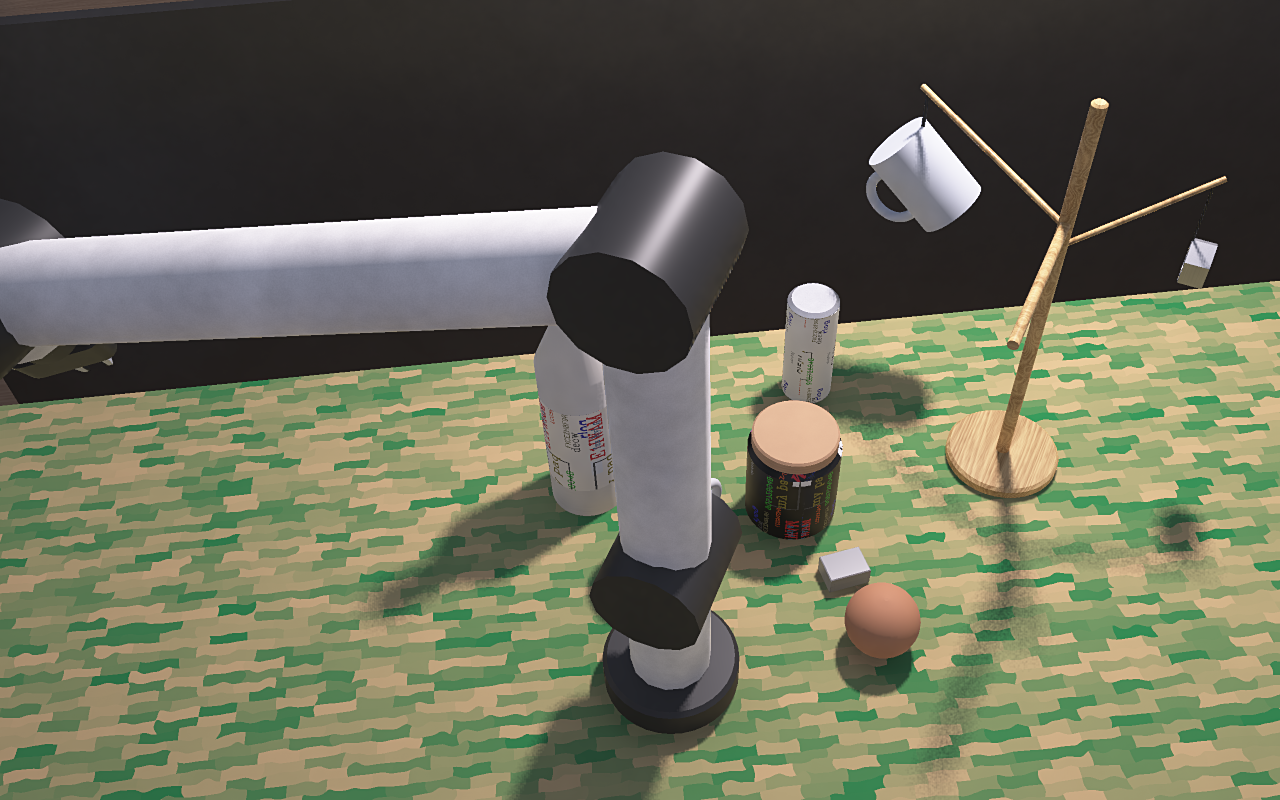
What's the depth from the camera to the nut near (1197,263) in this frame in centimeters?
101.9 centimeters

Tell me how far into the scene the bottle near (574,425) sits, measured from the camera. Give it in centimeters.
109.9 centimeters

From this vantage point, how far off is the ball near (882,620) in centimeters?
103.2 centimeters

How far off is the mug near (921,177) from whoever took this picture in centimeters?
111.4 centimeters

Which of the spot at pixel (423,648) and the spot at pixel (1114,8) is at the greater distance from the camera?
the spot at pixel (1114,8)

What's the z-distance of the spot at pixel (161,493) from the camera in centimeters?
124.0 centimeters

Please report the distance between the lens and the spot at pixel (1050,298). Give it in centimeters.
106.0 centimeters

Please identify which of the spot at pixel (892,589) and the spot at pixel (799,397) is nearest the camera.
the spot at pixel (892,589)

